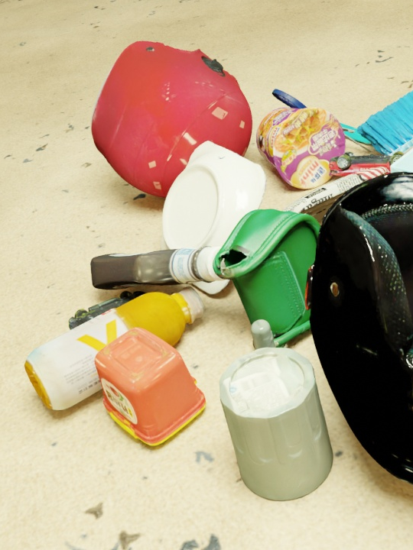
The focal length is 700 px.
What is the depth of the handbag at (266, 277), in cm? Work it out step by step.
Opposite edges: (276, 210), (277, 346)
Actual span ≈ 14.1 cm
Span in pixels = √((277 − 276)² + (346 − 210)²) = 136 px
Depth = focal length × actual span / span in pixels = 700 × 14.1 / 136 = 72.6 cm
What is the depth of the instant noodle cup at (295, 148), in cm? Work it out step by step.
Opposite edges: (256, 144), (345, 144)
Actual span ≈ 12.6 cm
Span in pixels = 345 − 256 = 89 px
Depth = focal length × actual span / span in pixels = 700 × 12.6 / 89 = 99.1 cm
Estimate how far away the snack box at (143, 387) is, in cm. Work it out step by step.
Opposite edges: (113, 341), (179, 431)
Actual span ≈ 10.6 cm
Span in pixels = √((179 − 113)² + (431 − 341)²) = 112 px
Depth = focal length × actual span / span in pixels = 700 × 10.6 / 112 = 66.2 cm
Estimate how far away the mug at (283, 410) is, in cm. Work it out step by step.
Opposite edges: (252, 323), (293, 500)
Actual span ≈ 15.6 cm
Span in pixels = √((293 − 252)² + (500 − 323)²) = 182 px
Depth = focal length × actual span / span in pixels = 700 × 15.6 / 182 = 60.0 cm
